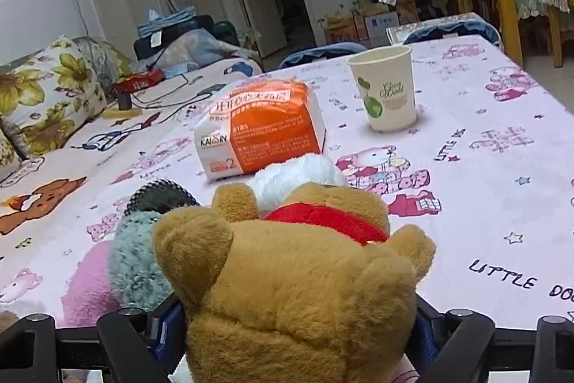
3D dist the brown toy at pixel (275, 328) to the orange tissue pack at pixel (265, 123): 21.1 centimetres
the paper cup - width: 3.9 centimetres
